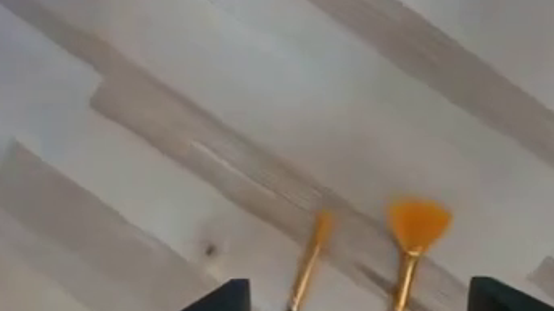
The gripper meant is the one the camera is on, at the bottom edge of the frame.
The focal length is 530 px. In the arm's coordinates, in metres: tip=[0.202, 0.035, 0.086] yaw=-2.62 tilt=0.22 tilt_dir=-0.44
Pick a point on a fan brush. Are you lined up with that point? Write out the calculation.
Fan brush: at (403, 281)
Going straight down, the gripper lands at: (381, 216)
Error right in the image: about 0.009 m
Error up in the image: about -0.026 m
Image right, in the arm's axes = (cos(yaw), sin(yaw)) = (cos(-2.62), sin(-2.62)) = (-0.867, -0.498)
Image up, in the arm's axes = (-sin(yaw), cos(yaw)) = (0.498, -0.867)
Move = error right * image right + error up * image up = 0.009 * (-0.867, -0.498) + (-0.026) * (0.498, -0.867) = (-0.021, 0.018) m
Goal = tip + move = (0.202, 0.035) + (-0.021, 0.018) = (0.181, 0.053) m
Distance to move = sqrt((-0.021)^2 + 0.018^2) = 0.028 m
Lined up (within 0.02 m)? 0.028 >= 0.02, so no
